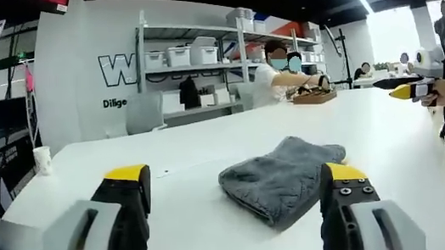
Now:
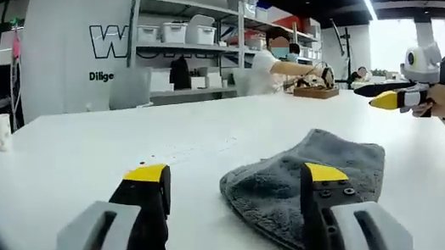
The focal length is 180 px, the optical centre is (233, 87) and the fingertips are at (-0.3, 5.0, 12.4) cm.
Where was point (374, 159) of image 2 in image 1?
[326, 157]
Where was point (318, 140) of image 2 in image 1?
[289, 144]
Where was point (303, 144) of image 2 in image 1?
[278, 148]
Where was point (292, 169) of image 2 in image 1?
[262, 165]
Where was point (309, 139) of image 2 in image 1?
[283, 144]
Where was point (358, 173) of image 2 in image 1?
[310, 167]
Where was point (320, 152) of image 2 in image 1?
[287, 154]
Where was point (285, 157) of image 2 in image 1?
[259, 157]
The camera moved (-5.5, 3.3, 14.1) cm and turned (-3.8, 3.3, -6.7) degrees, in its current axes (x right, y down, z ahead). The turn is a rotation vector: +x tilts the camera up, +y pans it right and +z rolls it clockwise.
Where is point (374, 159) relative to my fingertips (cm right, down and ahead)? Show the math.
Match in image 1: (326, 157)
Lens distortion: too large to triangulate
Depth by eye: about 19.0 cm
Right of the camera: about 21.1 cm
Down from the camera: about 10.8 cm
From the fingertips = (right, down, depth) - fingertips = (21.1, 10.8, 19.0) - (-0.3, 5.0, 12.4) = (21.4, 5.8, 6.6) cm
Between the fingers? no
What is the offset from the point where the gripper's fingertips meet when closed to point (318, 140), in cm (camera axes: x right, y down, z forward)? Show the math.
Match in image 1: (289, 144)
Lens distortion: too large to triangulate
Depth by eye: about 29.0 cm
Right of the camera: about 15.4 cm
Down from the camera: about 9.6 cm
From the fingertips = (right, down, depth) - fingertips = (15.4, 9.6, 29.0) - (-0.3, 5.0, 12.4) = (15.7, 4.6, 16.6) cm
Between the fingers? no
